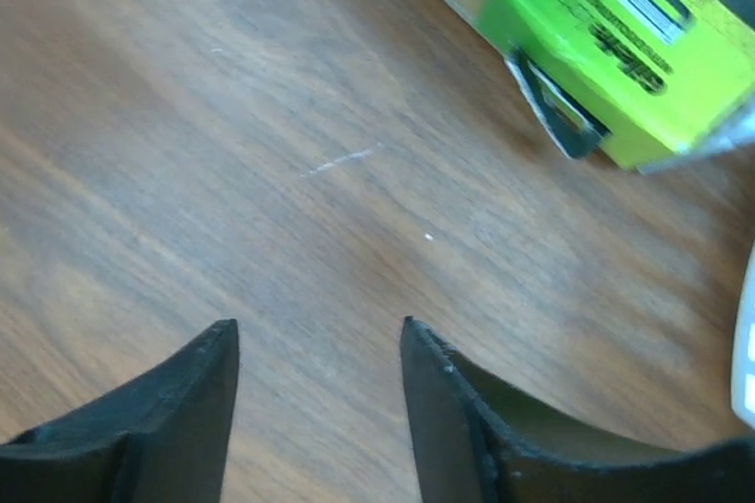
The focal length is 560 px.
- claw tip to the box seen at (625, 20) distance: 0.17 meters
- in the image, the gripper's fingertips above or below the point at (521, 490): above
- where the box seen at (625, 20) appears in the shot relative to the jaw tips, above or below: above
